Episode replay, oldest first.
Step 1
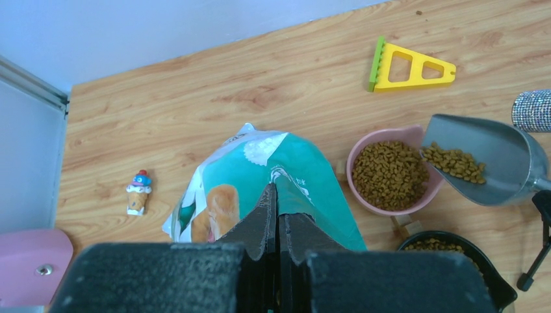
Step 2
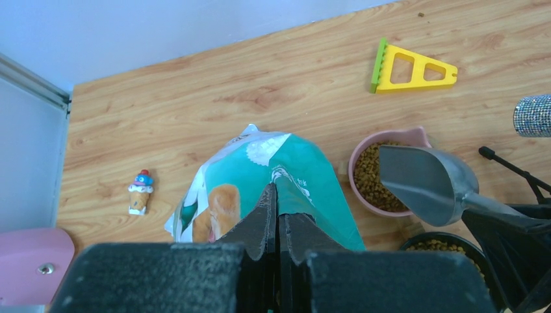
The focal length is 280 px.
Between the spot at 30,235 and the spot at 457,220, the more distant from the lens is the spot at 30,235.
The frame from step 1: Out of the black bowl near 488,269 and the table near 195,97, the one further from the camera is the table.
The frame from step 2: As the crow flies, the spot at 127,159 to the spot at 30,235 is 192 millimetres.
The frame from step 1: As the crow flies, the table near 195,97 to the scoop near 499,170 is 501 millimetres.
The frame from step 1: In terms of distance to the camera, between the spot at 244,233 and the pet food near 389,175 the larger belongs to the pet food near 389,175.
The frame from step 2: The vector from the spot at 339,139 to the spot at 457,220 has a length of 244 millimetres.
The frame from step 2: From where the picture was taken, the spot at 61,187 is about 557 millimetres away.
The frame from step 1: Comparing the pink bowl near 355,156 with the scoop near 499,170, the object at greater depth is the pink bowl.
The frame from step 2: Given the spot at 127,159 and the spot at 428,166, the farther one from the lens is the spot at 127,159.
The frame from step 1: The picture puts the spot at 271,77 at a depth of 545 millimetres.
